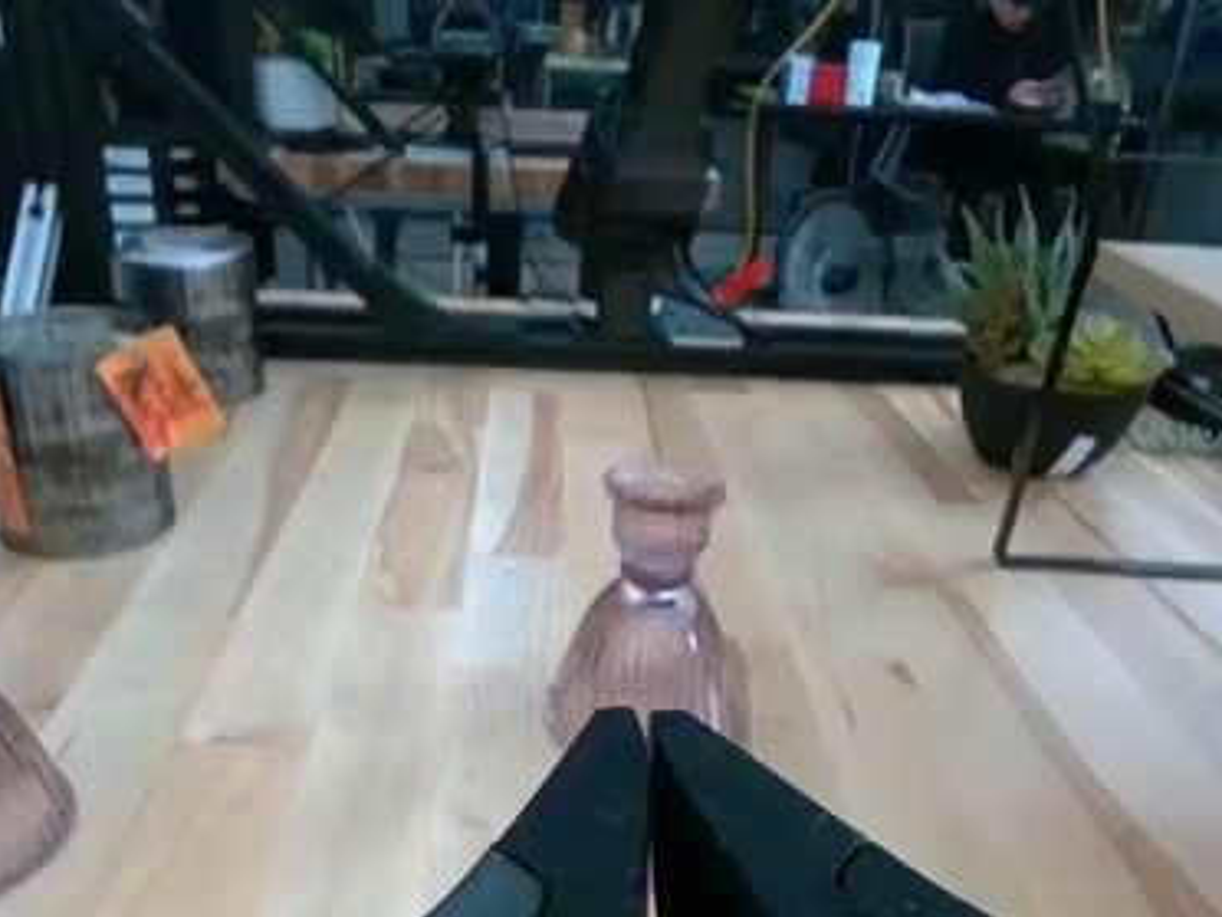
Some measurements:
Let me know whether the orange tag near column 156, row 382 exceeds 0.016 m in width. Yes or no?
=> Yes.
